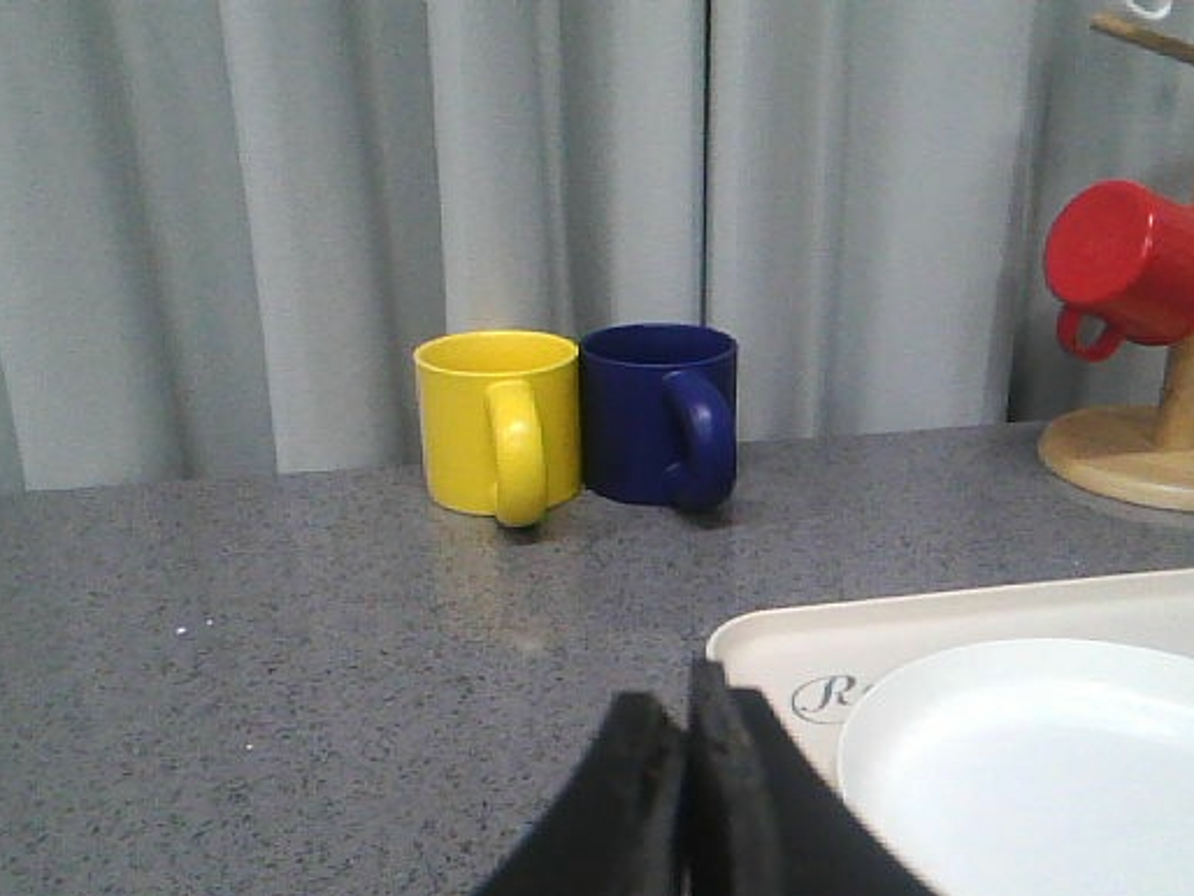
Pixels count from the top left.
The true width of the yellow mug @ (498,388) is 3.3 inches.
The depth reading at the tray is 18.7 inches.
